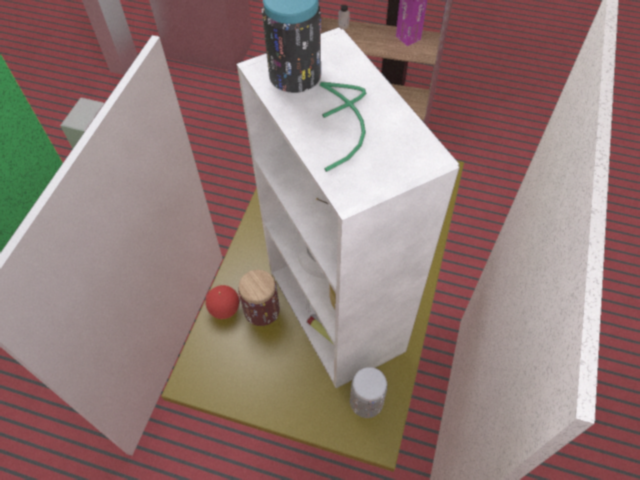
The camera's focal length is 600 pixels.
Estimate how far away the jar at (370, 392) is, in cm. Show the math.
True span ≈ 6.7 cm
Opposite edges: (351, 390), (385, 394)
Apparent span = √((385 − 351)² + (394 − 390)²) = 34 px
Distance = focal length × true span ÷ apparent span = 600 × 6.7 ÷ 34 = 118.2 cm
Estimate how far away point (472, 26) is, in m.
3.348
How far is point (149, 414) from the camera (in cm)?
216.4
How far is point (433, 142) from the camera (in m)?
0.811
